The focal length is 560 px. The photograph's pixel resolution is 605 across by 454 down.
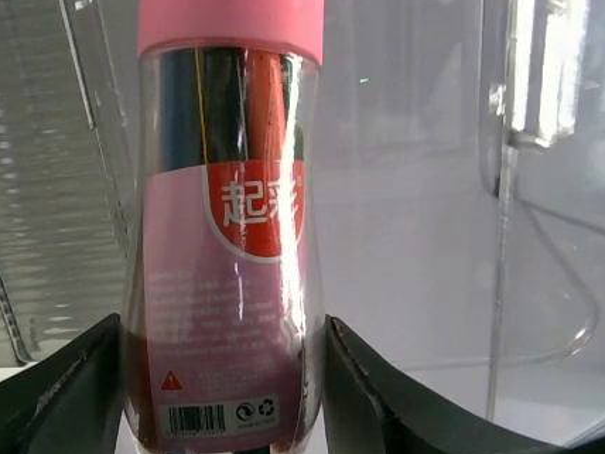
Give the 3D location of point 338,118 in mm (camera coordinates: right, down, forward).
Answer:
(23, -71, 376)

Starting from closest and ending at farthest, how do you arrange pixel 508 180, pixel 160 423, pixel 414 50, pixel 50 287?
1. pixel 160 423
2. pixel 50 287
3. pixel 414 50
4. pixel 508 180

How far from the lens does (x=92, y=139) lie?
172mm

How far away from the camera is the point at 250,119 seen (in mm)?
109

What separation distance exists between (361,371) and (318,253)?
319 mm

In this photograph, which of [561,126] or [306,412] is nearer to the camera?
[306,412]

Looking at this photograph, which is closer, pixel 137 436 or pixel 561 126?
pixel 137 436

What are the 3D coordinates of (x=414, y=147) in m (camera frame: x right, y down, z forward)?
(0.075, -0.053, 0.387)

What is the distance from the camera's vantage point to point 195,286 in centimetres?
10.7

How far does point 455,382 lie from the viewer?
47.3 centimetres

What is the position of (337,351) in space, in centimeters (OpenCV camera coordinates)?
(0.7, 2.6, 11.7)

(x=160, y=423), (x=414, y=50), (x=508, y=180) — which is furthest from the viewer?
(x=508, y=180)

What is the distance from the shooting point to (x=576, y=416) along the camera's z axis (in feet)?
1.589

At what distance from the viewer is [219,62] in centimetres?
10.8

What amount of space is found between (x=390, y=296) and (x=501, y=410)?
0.153m

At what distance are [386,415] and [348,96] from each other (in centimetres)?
30.9

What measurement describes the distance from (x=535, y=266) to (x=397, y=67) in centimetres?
18.2

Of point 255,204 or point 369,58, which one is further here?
point 369,58

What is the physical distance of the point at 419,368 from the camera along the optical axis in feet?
1.534

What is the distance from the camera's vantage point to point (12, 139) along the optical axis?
0.172 metres

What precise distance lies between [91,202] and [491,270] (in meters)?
0.328

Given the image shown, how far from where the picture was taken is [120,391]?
128mm

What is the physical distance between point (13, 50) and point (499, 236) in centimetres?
34.7
